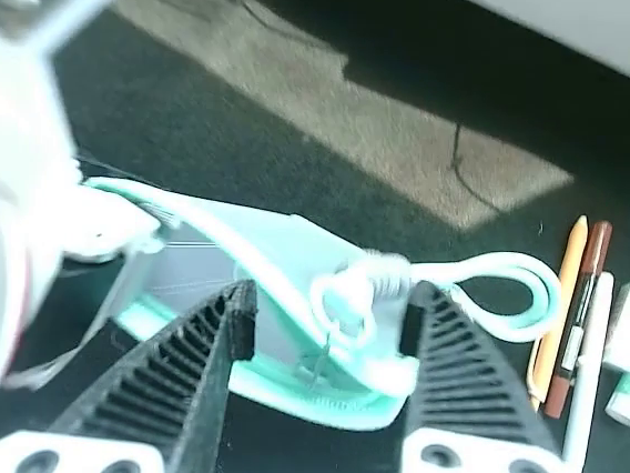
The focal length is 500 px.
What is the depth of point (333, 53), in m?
0.41
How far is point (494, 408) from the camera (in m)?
0.09
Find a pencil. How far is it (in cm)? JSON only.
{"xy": [541, 362], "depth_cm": 32.6}
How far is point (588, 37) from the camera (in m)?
0.38
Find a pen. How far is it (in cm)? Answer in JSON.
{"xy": [596, 249], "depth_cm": 34.2}
